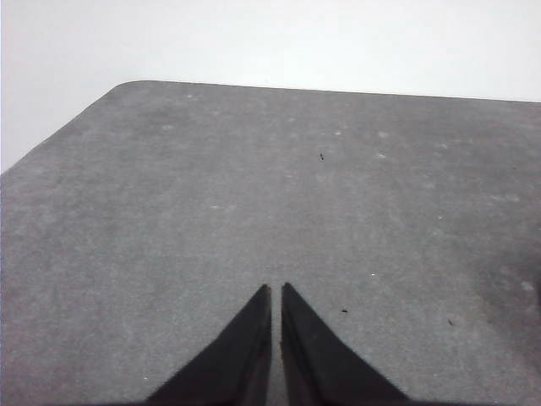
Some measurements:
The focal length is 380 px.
What is the Euclidean distance between the surface at column 19, row 24 and the surface at column 31, row 240?
52.5 cm
What is the Euclidean distance between the surface at column 509, row 370 and the surface at column 437, row 156?
31.3 cm
What is the Euclidean distance between the surface at column 140, row 370 and the surface at column 148, row 286?
6.8 cm
I need to know which is nearer the camera, the surface at column 437, row 156 or the surface at column 140, row 370.
The surface at column 140, row 370
Of the surface at column 148, row 286 and the surface at column 509, row 370, which is a longer way from the camera?
The surface at column 148, row 286
What's the camera's distance to the surface at column 19, row 24?
65.0 cm
What's the range from the camera to the surface at column 31, row 240?
32.0 cm
